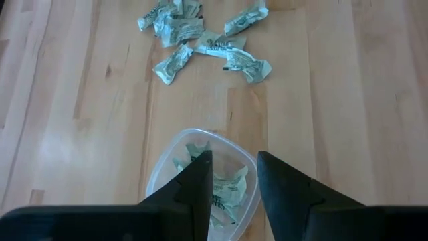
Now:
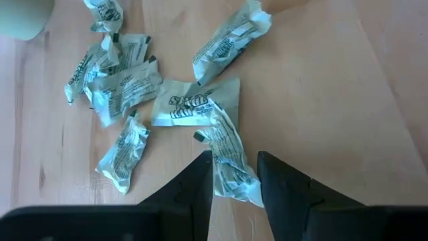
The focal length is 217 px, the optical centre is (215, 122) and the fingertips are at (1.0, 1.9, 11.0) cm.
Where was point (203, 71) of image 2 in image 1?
[229, 29]
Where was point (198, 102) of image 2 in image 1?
[223, 44]
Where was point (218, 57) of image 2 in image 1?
[238, 24]
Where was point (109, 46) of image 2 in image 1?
[179, 3]
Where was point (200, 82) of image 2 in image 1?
[227, 33]
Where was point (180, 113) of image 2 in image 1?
[212, 47]
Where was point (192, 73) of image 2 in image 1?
[223, 29]
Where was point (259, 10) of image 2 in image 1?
[264, 7]
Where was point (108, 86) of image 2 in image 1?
[172, 24]
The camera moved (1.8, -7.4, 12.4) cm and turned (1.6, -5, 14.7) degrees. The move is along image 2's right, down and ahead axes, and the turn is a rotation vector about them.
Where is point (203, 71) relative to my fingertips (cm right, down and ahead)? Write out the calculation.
Match in image 1: (229, 29)
Lens distortion: small
With the camera's turn undone = (229, 29) rotated by (-1.6, 5, -14.7) degrees = (224, 33)
Parallax in y = 33 - 71 = -38 px
Pixels from centre = 33 - 122 = -89 px
Depth = (focal length × move down - pixels from centre × move ahead) / parallax = (217 × (-7.4) - (-89) × 12.4) / (-38) = (-1605.8 - (-1103.6)) / (-38) = -502.2 / (-38) = 13.2 cm
Right of the camera = (x - centre x) × depth / focal length = (203 - 215) × 13.2 / 217 = -0.7 cm
Down from the camera = (y - centre y) × depth / focal length = (71 - 122) × 13.2 / 217 = -3.1 cm
Offset = (right, down, depth) - fingertips = (-0.7, -3.1, 13.2) - (1.0, 1.9, 11.0) = (-1.7, -5.0, 2.2) cm
Between the fingers? no
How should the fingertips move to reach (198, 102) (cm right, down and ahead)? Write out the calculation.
Match in image 1: (223, 44)
Lens distortion: small
With the camera's turn undone = (223, 44) rotated by (-1.6, 5, -14.7) degrees = (222, 49)
Parallax in y = 49 - 102 = -53 px
Pixels from centre = 49 - 122 = -73 px
Depth = (focal length × move down - pixels from centre × move ahead) / parallax = (217 × (-7.4) - (-73) × 12.4) / (-53) = (-1605.8 - (-905.2)) / (-53) = -700.6 / (-53) = 13.2 cm
Right of the camera = (x - centre x) × depth / focal length = (198 - 215) × 13.2 / 217 = -1.0 cm
Down from the camera = (y - centre y) × depth / focal length = (102 - 122) × 13.2 / 217 = -1.2 cm
Offset = (right, down, depth) - fingertips = (-1.0, -1.2, 13.2) - (1.0, 1.9, 11.0) = (-2.0, -3.1, 2.2) cm
Between the fingers? no
